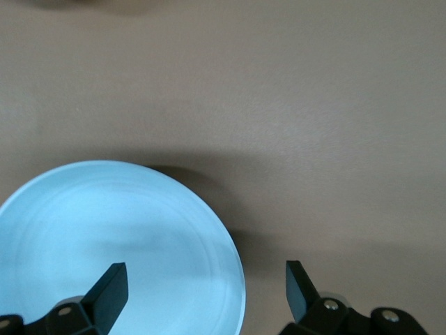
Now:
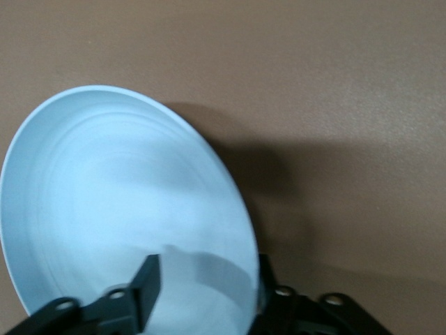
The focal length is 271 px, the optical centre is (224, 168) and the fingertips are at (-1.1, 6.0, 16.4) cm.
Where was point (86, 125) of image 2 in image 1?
[70, 190]
